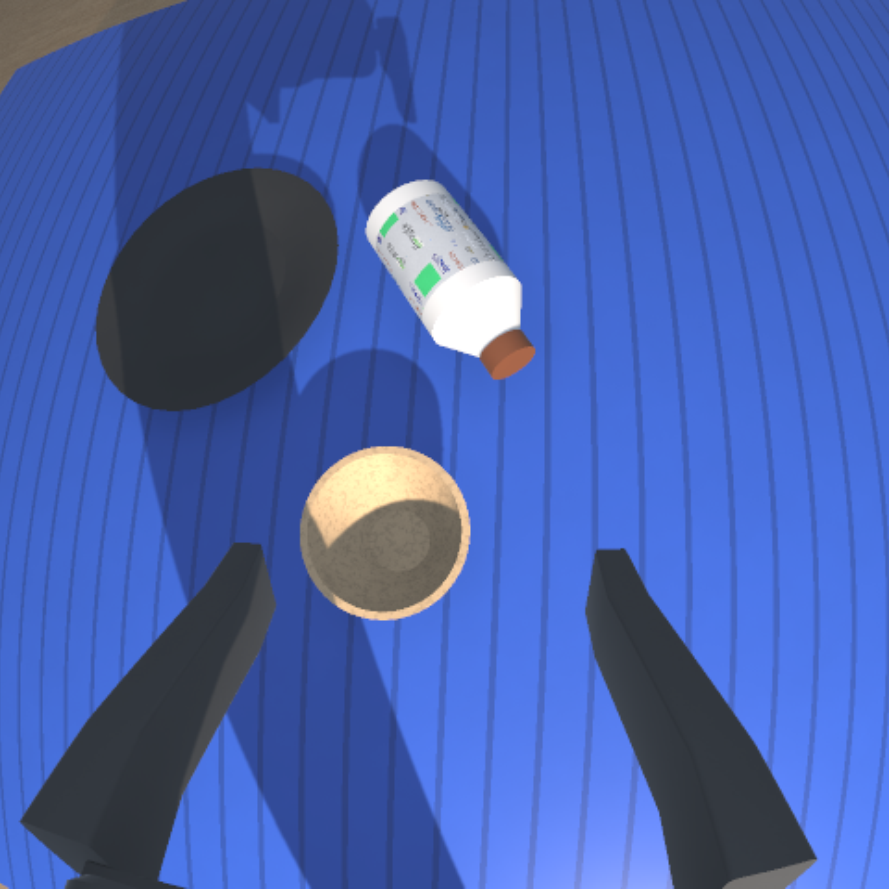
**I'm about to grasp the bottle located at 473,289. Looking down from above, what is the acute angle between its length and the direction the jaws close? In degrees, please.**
59 deg

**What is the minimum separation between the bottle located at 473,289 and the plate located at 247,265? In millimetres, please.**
27 millimetres

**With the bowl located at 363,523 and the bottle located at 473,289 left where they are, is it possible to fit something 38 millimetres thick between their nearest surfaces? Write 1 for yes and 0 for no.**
1

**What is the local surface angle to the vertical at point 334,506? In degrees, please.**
27 deg

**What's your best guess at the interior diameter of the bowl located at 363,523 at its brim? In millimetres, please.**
84 millimetres

